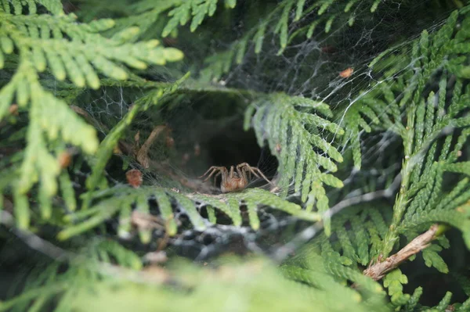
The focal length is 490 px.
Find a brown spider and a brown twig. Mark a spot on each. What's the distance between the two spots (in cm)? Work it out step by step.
Brown spider: at (234, 176), depth ~ 18.6 cm
Brown twig: at (402, 254), depth ~ 13.3 cm
Offset across the image ~ 5.0 cm
Depth offset = 18.6 - 13.3 = 5.3 cm
Straight-line distance = sqrt(offset across the image**2 + depth offset**2) = sqrt(5.0**2 + 5.3**2) = 7.3 cm
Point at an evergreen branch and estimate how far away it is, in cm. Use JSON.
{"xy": [168, 205], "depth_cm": 12.6}
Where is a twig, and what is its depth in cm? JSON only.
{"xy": [330, 213], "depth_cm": 15.8}
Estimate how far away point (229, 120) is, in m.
0.227
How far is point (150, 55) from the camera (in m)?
0.120
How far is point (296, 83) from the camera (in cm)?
20.3
